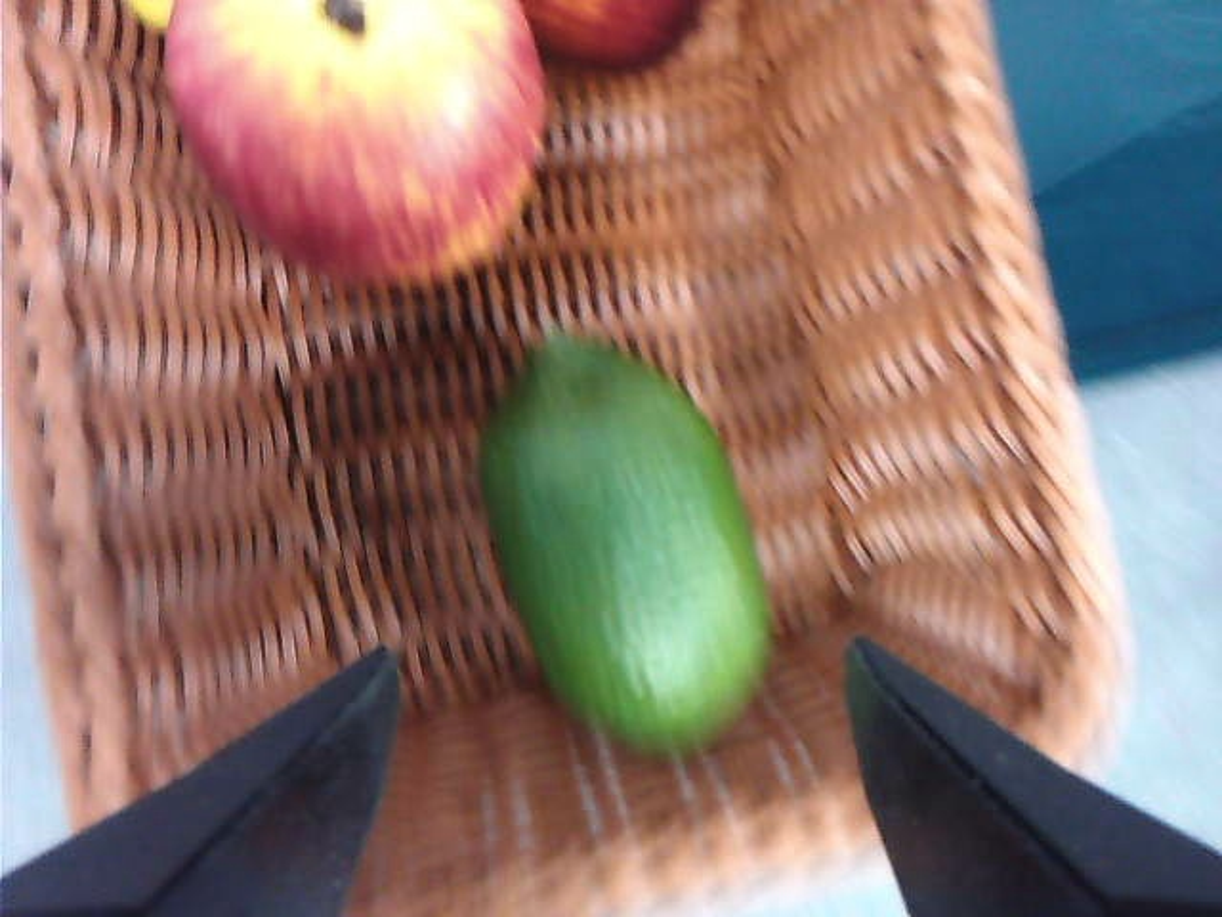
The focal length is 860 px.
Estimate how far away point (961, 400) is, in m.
0.18
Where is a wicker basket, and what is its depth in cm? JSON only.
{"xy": [900, 384], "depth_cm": 19.6}
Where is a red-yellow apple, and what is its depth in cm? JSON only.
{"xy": [354, 127], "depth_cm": 15.1}
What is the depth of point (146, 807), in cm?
8.2
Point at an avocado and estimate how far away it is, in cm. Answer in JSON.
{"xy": [623, 543], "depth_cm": 16.4}
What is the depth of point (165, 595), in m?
0.17
